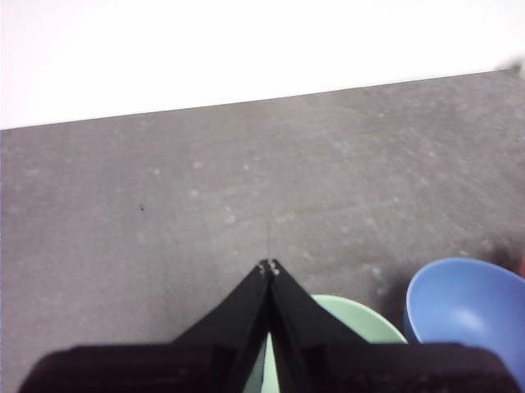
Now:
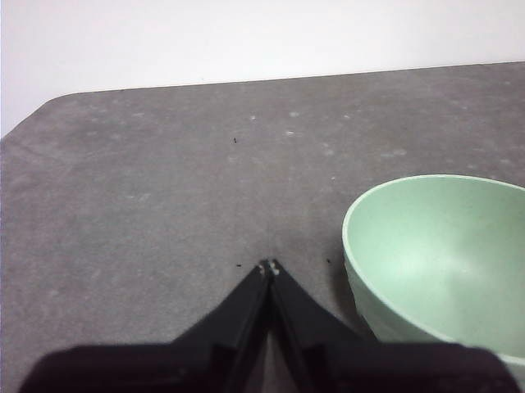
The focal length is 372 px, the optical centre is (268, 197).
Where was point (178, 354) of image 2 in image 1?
on the gripper
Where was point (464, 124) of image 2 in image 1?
[343, 174]
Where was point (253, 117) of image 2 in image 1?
[157, 171]
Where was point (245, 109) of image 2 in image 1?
[149, 158]
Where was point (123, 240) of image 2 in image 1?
hidden
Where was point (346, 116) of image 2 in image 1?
[245, 167]
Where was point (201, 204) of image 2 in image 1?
[116, 301]
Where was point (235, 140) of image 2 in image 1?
[142, 207]
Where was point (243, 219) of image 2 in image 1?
[157, 316]
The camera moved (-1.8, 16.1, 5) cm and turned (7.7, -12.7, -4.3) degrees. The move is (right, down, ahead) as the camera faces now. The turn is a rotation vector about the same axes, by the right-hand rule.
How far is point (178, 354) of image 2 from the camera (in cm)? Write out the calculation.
Same point in image 1: it moves with the camera, so can't triangulate
Estimated depth ~ 5.5 cm
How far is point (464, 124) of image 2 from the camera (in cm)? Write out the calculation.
Same point in image 1: (343, 174)
Lens distortion: small
Corrected for the turn = (343, 174) rotated by (-7.7, 12.7, 4.3) degrees = (434, 234)
Shift in y = 234 - 124 = 110 px
Pixels from centre = 234 - 197 = 37 px
Depth = (focal length * move down - pixels from centre * move ahead) / shift = (372 * 16.1 - 37 * 5) / 110 = (5989.2 - 185) / 110 = 5804.2 / 110 = 52.8 cm
